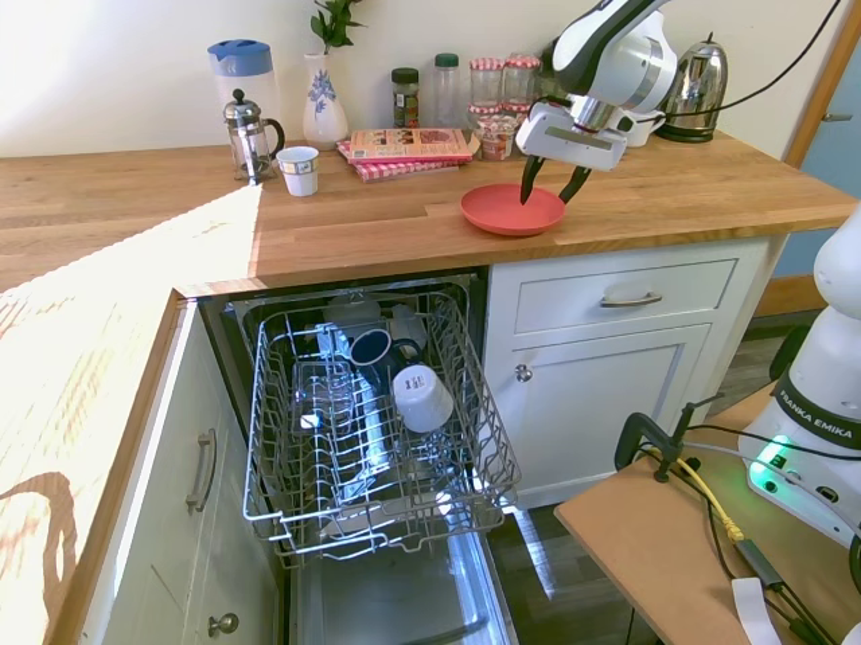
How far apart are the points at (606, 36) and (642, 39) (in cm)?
8.5
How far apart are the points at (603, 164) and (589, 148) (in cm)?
4.8
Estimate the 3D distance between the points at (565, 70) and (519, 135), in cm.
17.1
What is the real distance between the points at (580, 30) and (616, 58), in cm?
6.1
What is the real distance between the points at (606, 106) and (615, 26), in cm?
19.2
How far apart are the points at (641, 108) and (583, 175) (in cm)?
19.9
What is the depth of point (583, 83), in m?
0.735
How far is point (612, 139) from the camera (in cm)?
92.1
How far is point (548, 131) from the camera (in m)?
0.886
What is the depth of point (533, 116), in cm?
87.2
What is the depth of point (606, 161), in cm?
95.1
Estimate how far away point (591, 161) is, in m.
0.943
